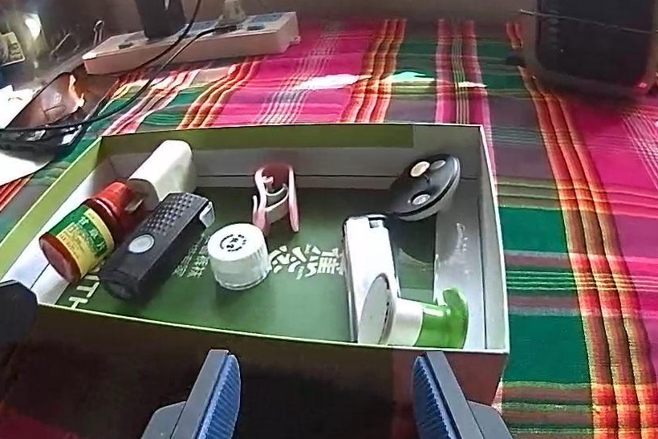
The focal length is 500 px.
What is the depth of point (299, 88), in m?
0.401
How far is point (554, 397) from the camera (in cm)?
16.7
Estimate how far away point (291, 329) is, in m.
0.208
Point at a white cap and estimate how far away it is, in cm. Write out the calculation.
Pixel: (237, 249)
Edge pixels: (230, 224), (247, 288)
Span in pixels = sqrt((247 - 230)^2 + (288 - 224)^2) = 66 px
Actual span ≈ 3.1 cm
Depth = focal length * actual span / span in pixels = 500 * 3.1 / 66 = 23.5 cm
